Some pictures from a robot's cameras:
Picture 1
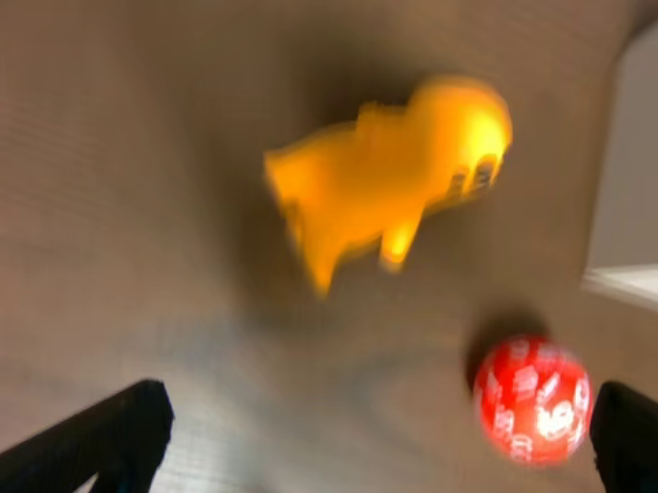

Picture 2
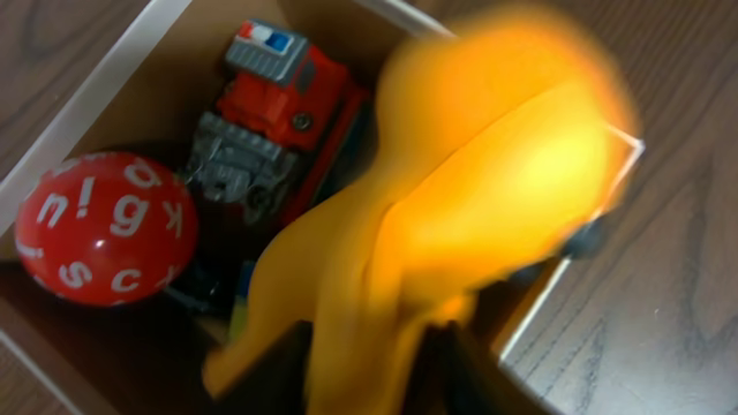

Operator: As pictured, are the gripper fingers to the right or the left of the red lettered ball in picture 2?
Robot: right
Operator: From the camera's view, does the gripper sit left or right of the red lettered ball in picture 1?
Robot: left
